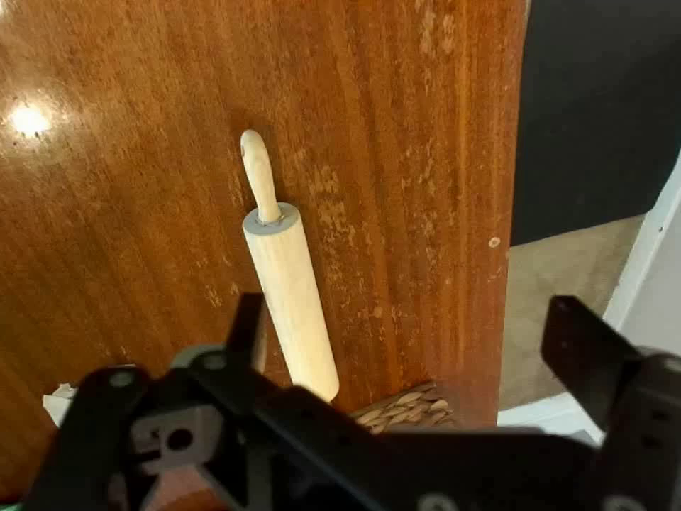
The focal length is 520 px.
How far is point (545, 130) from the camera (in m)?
1.491
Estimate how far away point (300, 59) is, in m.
0.454
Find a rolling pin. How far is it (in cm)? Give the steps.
Location: (294, 299)
Edge pixels: (257, 275), (311, 260)
Apparent span = √((311 - 257)² + (275 - 260)²) = 56 px
Real span ≈ 5.7 cm
Distance = focal length · real span / apparent span = 520 · 5.7 / 56 = 52.9 cm
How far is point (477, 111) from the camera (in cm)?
53.4
